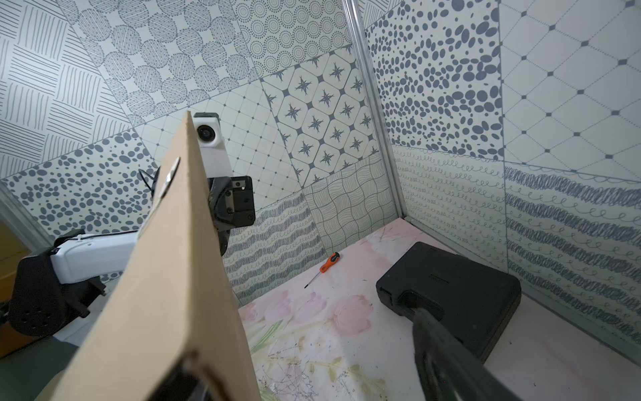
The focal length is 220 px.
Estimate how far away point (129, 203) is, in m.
0.631
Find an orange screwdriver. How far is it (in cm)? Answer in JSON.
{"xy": [335, 256], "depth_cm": 77.7}
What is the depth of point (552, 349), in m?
0.385
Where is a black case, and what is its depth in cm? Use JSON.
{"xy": [468, 294], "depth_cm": 45.2}
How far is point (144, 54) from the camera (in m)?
0.556
